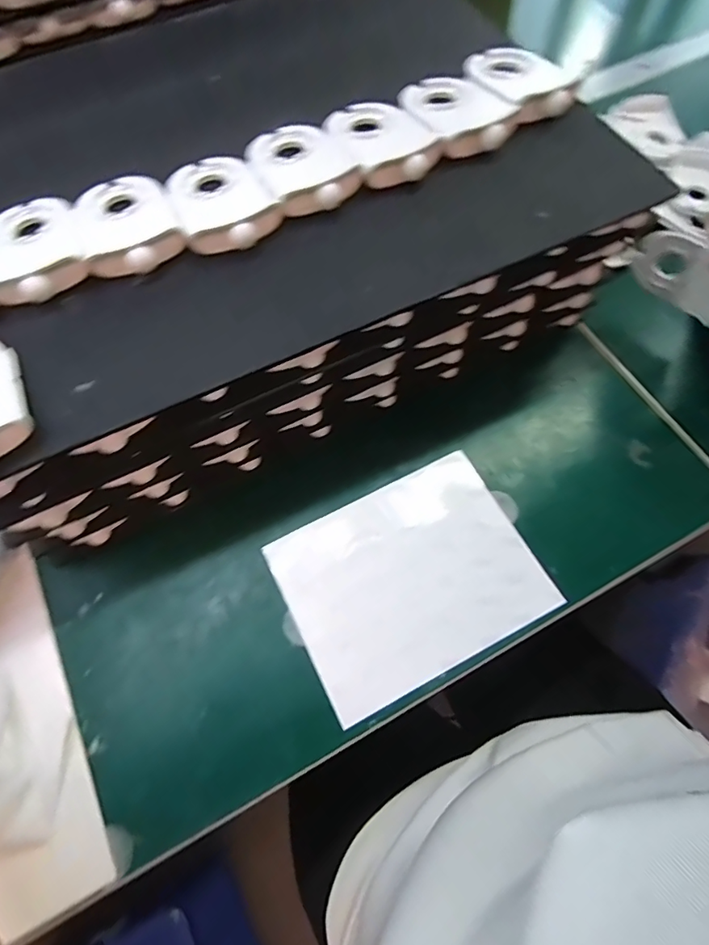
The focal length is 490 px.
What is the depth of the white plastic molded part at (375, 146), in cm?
32.8
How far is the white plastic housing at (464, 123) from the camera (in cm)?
34.0
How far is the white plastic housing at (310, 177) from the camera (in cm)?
31.8
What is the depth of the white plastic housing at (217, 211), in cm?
30.7
